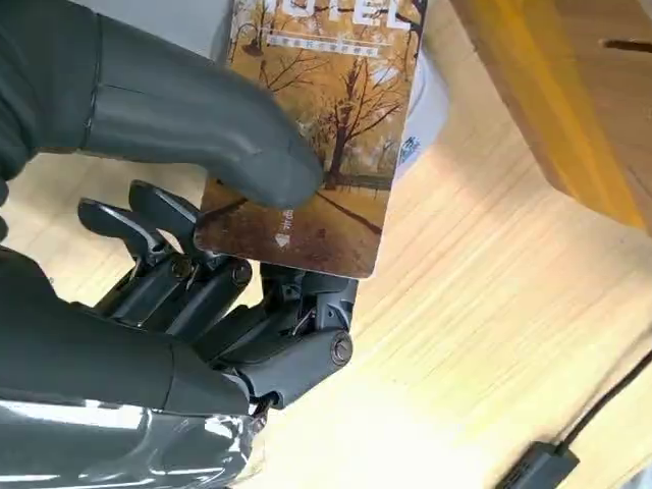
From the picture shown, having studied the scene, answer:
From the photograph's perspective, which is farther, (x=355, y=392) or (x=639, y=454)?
(x=639, y=454)

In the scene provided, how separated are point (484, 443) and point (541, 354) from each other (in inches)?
3.63

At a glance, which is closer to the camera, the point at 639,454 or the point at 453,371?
the point at 453,371

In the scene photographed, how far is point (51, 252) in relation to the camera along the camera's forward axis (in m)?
0.171

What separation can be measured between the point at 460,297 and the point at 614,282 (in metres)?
0.129

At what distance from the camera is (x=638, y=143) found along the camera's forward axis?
15.3cm

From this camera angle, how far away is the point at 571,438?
0.390 meters

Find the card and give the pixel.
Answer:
(322, 143)

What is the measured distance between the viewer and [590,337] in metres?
0.331

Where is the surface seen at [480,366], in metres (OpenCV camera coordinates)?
(0.104, 0.082, 0.299)

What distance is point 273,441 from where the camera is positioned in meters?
0.261

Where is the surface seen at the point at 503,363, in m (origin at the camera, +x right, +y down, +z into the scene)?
(0.123, 0.082, 0.307)

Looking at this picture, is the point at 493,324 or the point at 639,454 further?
the point at 639,454

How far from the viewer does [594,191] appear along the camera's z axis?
20.6 cm

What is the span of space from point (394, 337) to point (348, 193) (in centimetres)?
15.2

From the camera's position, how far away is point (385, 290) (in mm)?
234

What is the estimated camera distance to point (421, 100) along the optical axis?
0.170 metres
